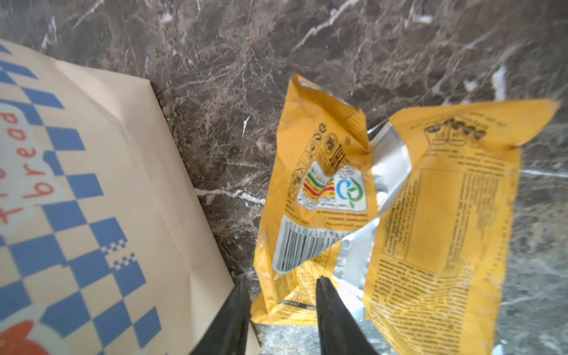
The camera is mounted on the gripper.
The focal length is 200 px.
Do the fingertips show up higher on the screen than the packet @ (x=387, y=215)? No
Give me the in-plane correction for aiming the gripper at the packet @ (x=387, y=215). Right 5.5 centimeters; up 2.3 centimeters
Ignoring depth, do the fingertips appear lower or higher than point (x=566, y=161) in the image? Lower
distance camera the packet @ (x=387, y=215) Around 10.6 centimeters
